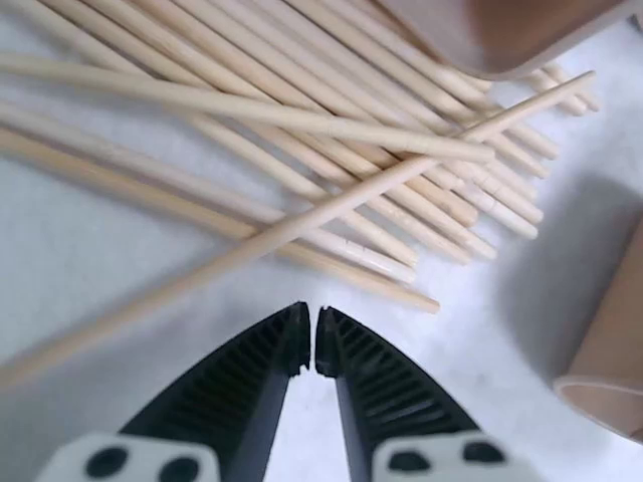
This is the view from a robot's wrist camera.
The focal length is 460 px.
the spot at pixel 285,198 distance to camera ... 17 cm
the spot at pixel 188,308 distance to camera ... 16 cm
the spot at pixel 333,98 distance to camera ... 17 cm
the spot at pixel 219,52 distance to camera ... 16 cm
the spot at pixel 458,20 distance to camera ... 18 cm
the spot at pixel 383,164 distance to camera ... 17 cm
